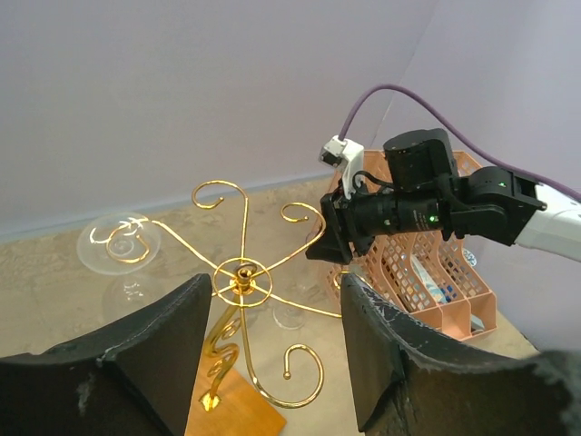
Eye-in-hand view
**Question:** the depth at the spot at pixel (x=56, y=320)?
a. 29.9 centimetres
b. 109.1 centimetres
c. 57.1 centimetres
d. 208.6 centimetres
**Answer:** c. 57.1 centimetres

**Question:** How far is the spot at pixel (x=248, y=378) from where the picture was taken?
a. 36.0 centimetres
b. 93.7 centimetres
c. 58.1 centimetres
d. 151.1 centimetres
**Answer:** c. 58.1 centimetres

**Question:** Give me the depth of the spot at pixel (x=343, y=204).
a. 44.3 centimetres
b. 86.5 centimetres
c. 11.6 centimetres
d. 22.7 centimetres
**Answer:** a. 44.3 centimetres

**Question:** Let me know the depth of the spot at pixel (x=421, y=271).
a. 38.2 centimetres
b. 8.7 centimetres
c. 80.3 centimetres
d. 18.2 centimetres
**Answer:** c. 80.3 centimetres

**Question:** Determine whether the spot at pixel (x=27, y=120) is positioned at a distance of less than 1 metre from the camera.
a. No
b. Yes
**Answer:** b. Yes

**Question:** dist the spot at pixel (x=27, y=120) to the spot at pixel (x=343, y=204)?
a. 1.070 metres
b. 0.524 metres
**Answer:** b. 0.524 metres

